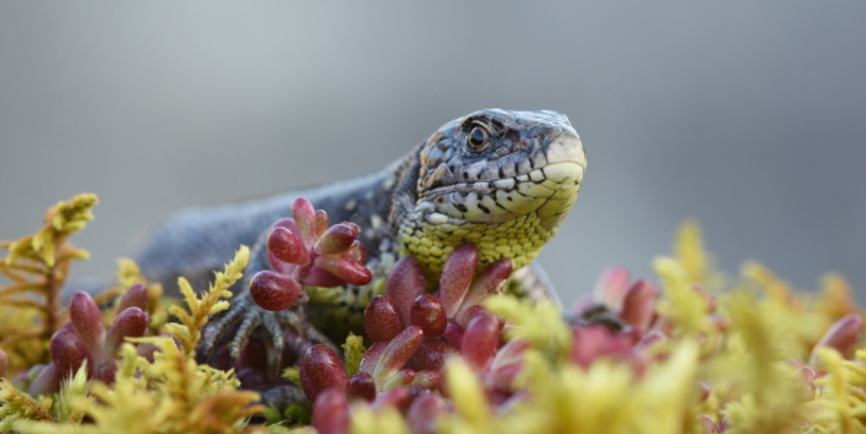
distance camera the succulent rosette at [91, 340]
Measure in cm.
Close to 9.6 centimetres.

